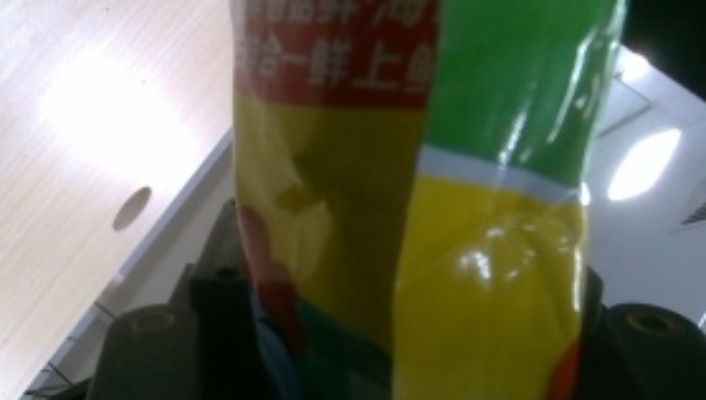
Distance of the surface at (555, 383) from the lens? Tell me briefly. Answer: Maybe 6.9 centimetres.
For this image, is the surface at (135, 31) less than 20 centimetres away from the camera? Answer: No.
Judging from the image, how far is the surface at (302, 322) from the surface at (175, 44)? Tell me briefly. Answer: My estimate is 36.1 centimetres.
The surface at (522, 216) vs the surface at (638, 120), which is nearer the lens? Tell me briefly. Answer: Going with the surface at (522, 216).
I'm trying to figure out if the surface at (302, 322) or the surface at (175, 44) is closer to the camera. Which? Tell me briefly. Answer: I'd say the surface at (302, 322).
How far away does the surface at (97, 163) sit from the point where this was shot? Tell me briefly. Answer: 38.9 centimetres from the camera.
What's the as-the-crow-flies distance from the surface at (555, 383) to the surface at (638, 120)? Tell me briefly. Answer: About 270.3 centimetres.
